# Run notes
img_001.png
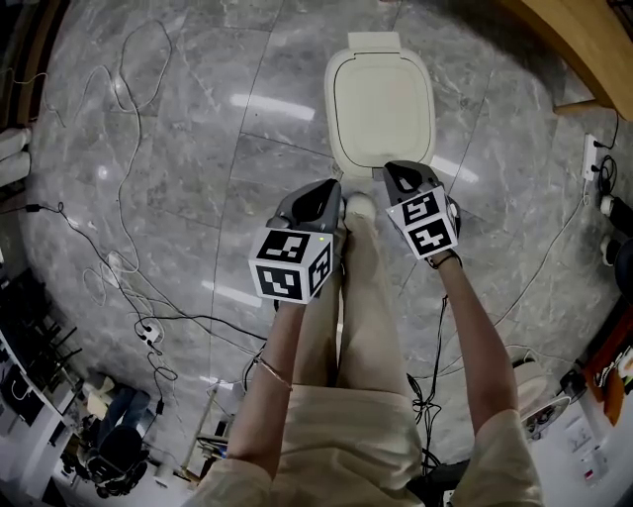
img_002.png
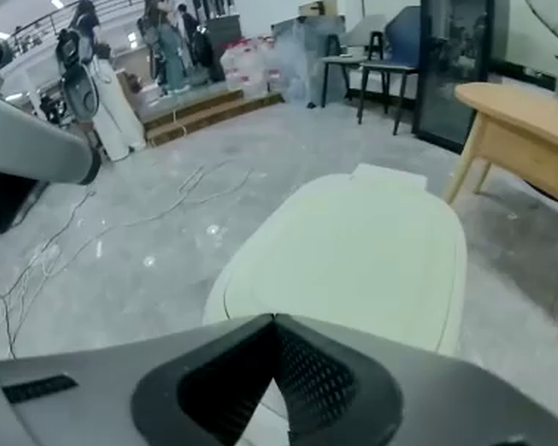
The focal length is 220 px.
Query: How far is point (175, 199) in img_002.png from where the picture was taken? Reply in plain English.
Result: Relative to the camera, point (175, 199) in img_002.png sits at a depth of 1.10 m.
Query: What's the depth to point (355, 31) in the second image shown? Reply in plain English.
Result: Measured from the camera, point (355, 31) in the second image shown is 1.46 m away.
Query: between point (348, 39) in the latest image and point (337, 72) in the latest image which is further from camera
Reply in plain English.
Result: Of point (348, 39) in the latest image and point (337, 72) in the latest image, the camera is farther from point (337, 72) in the latest image.
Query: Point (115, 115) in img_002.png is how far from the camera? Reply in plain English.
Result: The camera sees point (115, 115) in img_002.png at a depth of 1.64 m.
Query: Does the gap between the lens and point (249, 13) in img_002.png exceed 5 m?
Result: No
